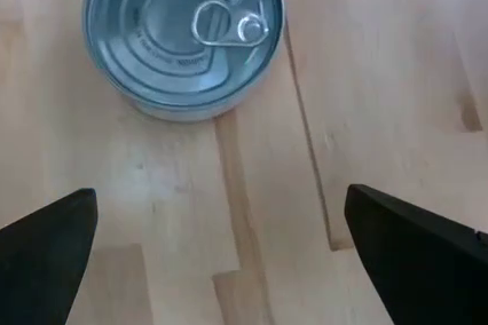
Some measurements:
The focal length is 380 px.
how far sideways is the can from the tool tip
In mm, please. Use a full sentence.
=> With respect to the gripper tips, the lateral displacement of the can is 15mm to the left.
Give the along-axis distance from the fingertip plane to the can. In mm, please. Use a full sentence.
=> Along the gripper's pointing direction, the can lies ahead of the fingertips by 76mm.
